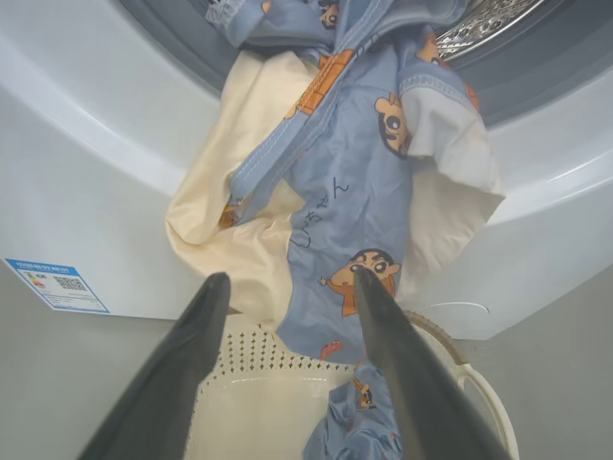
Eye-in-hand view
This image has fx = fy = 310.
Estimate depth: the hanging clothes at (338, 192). approx. 17.5 centimetres
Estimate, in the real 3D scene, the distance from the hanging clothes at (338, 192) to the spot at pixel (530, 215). approx. 16.1 centimetres
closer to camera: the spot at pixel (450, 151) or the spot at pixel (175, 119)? the spot at pixel (450, 151)
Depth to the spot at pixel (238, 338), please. approx. 32.3 centimetres
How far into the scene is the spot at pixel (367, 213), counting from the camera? approx. 18.4 centimetres
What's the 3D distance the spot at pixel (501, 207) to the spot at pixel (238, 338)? approx. 26.5 centimetres
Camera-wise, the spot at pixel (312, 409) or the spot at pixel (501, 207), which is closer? the spot at pixel (501, 207)
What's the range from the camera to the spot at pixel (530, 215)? approx. 23.5 centimetres
